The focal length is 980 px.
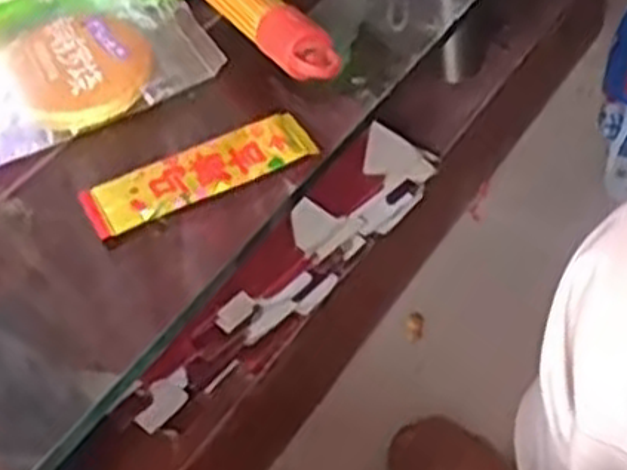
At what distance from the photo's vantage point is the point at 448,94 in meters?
1.058

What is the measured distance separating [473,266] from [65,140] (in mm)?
634

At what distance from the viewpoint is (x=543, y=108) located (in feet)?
3.727

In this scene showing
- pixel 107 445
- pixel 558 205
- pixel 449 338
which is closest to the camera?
pixel 107 445

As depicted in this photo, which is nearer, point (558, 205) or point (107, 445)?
point (107, 445)

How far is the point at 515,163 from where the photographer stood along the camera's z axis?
111.2 cm

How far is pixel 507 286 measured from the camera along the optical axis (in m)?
1.069

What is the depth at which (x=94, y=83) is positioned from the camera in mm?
509

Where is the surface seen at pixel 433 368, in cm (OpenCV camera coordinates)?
(12.1, 13.4, 98.6)

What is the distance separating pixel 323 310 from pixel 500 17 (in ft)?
1.387

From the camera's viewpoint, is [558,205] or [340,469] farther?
[558,205]

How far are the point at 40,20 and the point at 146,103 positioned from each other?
94 mm

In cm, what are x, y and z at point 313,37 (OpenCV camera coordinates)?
(0.0, -9.3, 45.9)

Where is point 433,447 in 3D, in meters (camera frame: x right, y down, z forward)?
(0.106, 0.186, 0.865)

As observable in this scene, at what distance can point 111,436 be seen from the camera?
78.9cm

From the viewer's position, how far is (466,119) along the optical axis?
105.3 centimetres

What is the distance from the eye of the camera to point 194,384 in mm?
830

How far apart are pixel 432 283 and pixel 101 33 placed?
0.563 metres

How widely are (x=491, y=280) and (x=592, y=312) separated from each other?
635 mm

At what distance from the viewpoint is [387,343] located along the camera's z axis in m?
0.973

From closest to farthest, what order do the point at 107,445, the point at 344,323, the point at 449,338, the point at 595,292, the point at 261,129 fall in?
the point at 595,292, the point at 261,129, the point at 107,445, the point at 344,323, the point at 449,338

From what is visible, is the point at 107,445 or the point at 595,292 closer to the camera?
the point at 595,292

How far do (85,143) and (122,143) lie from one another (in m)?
0.018
